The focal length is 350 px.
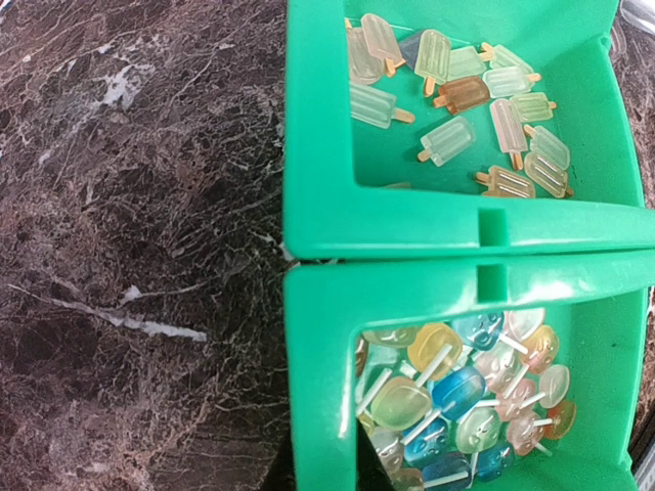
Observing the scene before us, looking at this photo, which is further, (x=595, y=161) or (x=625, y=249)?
(x=595, y=161)

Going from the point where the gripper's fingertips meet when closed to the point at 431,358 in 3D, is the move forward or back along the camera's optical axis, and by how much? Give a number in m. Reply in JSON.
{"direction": "forward", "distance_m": 0.033}

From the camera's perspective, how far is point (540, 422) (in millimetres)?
135

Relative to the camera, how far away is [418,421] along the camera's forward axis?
124 millimetres

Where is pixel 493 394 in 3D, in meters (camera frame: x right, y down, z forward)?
(0.077, 0.065, 0.133)

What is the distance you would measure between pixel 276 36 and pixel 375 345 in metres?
0.174

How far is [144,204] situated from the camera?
15.7 cm

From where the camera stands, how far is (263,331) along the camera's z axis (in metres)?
0.161

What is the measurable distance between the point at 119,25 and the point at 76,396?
21.4 cm

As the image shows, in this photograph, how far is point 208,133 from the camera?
16.6 centimetres

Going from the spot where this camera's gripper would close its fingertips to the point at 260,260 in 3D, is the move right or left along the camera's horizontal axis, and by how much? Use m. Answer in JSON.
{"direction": "left", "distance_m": 0.030}

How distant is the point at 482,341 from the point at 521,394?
4.0 centimetres

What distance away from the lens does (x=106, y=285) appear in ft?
0.488

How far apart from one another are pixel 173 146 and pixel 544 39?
20.0 centimetres

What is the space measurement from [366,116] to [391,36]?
44 mm

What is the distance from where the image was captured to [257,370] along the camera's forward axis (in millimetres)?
158

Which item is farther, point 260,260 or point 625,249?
point 260,260

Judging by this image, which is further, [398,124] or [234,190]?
[234,190]

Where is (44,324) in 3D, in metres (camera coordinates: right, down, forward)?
(-0.141, 0.040, 0.139)

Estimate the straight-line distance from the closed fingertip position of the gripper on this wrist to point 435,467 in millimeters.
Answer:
71

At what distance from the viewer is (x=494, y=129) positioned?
0.473 ft

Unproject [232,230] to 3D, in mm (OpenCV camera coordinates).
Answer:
(-41, -8, 164)

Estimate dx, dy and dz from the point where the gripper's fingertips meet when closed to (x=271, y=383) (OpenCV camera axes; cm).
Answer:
(-2.5, 1.1, 6.7)

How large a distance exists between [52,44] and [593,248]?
0.914 ft

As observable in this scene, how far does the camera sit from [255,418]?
0.155 m
